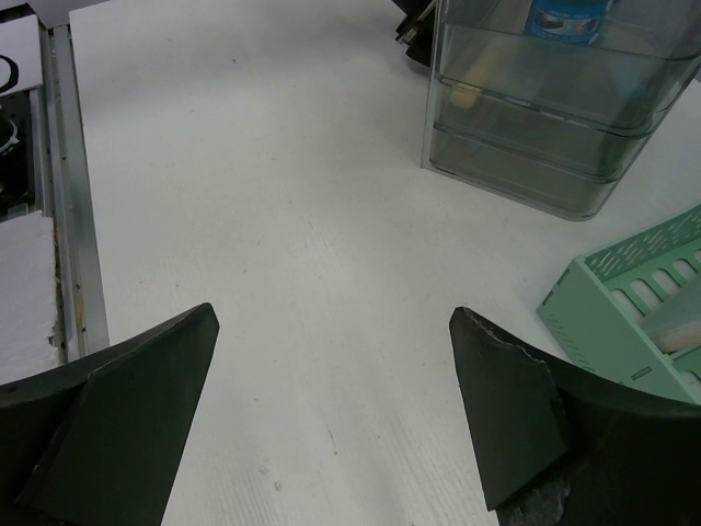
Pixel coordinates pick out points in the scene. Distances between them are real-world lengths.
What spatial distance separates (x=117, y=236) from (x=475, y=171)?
0.372m

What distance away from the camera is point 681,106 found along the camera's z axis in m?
0.480

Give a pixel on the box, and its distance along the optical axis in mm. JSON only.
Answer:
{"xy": [548, 121], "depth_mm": 346}

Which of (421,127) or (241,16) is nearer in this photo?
(421,127)

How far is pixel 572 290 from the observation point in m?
0.311

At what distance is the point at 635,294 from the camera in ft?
1.203

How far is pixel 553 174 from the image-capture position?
385mm

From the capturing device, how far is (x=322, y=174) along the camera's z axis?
0.464 m

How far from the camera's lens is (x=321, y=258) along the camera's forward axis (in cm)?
41.1

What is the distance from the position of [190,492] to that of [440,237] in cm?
30.2

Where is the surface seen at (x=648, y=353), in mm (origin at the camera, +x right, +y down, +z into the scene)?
(185, 52, 263)

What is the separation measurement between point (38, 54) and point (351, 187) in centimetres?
53.0

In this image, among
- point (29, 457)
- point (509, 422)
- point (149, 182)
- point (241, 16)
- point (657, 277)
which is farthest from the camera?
point (241, 16)

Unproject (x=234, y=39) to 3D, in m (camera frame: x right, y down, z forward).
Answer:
(-0.164, -0.324, 0.601)

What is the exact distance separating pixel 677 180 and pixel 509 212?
0.581 feet

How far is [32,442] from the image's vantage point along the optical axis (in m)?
0.065

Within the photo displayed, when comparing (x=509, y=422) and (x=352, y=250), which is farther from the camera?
(x=352, y=250)

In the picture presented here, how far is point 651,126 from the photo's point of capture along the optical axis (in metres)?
0.319
